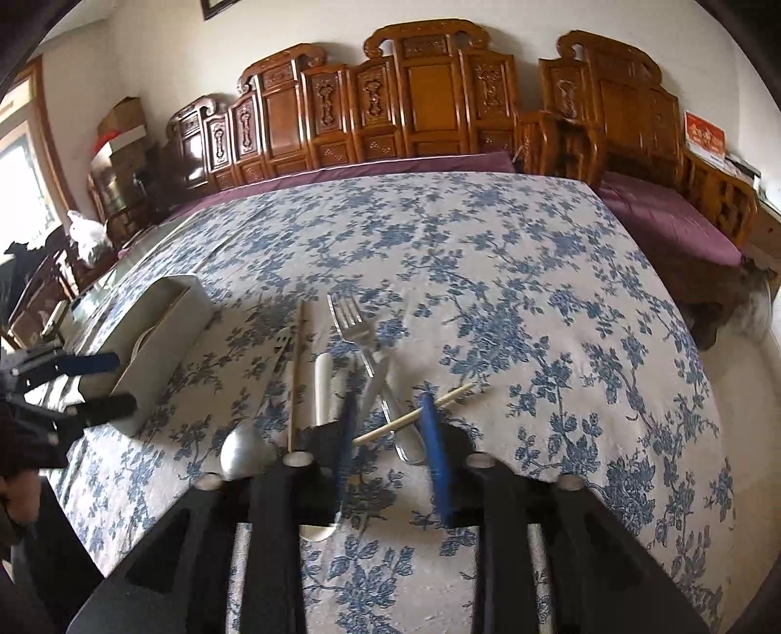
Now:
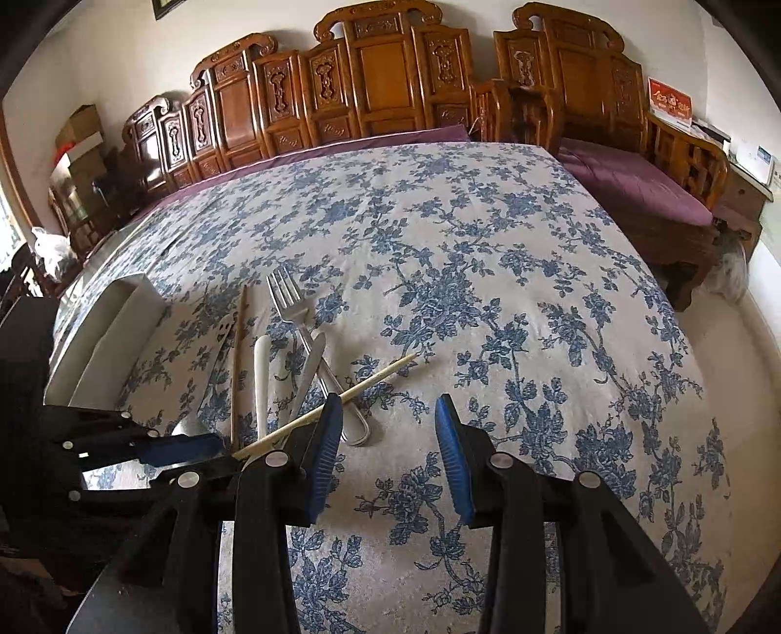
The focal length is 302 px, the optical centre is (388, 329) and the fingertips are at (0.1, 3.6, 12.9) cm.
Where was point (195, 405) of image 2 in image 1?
[249, 413]
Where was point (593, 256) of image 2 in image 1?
[632, 299]
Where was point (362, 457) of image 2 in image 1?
[420, 475]
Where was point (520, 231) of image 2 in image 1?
[566, 272]
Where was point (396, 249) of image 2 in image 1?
[453, 280]
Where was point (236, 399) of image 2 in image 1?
[294, 411]
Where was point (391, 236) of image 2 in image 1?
[447, 267]
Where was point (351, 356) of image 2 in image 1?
[412, 381]
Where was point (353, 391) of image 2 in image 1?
[414, 415]
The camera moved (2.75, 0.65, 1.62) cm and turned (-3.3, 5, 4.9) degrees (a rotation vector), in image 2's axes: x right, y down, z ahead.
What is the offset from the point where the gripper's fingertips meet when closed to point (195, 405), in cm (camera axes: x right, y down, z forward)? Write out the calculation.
Same point in image 1: (249, 413)
Lens distortion: too large to triangulate
Estimated depth ≈ 20.4 cm
Right of the camera ≈ -15.9 cm
Down from the camera ≈ 6.2 cm
Offset = (right, down, depth) − fingertips = (-15.9, 6.2, 20.4) − (0.1, 3.6, 12.9) = (-16.0, 2.6, 7.5) cm
Is that point where the fingertips would close? no
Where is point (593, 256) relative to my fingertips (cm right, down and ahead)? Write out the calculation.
Same point in image 1: (632, 299)
Lens distortion: too large to triangulate
Estimated depth ≈ 24.8 cm
Right of the camera ≈ 20.8 cm
Down from the camera ≈ -7.4 cm
Offset = (right, down, depth) − fingertips = (20.8, -7.4, 24.8) − (0.1, 3.6, 12.9) = (20.7, -11.0, 11.9) cm
Is that point where the fingertips would close? no
